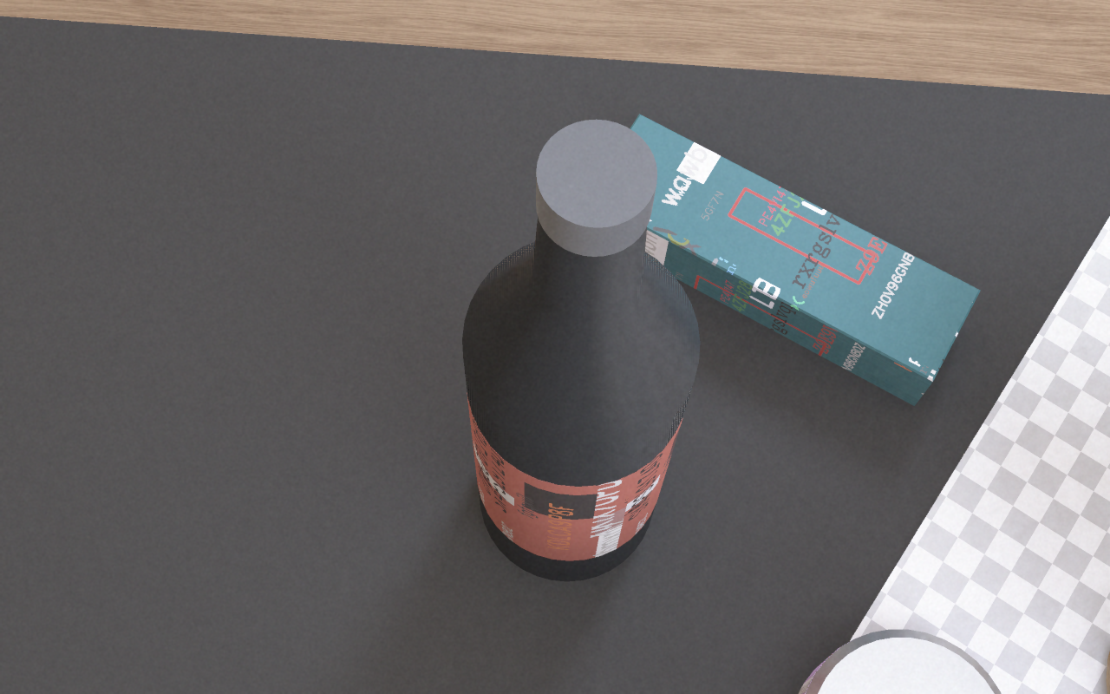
Question: How far is the bottle at x=579, y=363 from me, looking through this camera (m)?
Answer: around 0.433 meters

Question: Camera-to-box at x=800, y=268 range (m)?
Answer: around 0.652 meters

Question: Estimate the distance from the camera to the spot at x=111, y=481. Give it in m.
Answer: around 0.648 meters

Question: At what distance from the camera does the spot at x=772, y=276 appear (m)?
Answer: around 0.651 meters

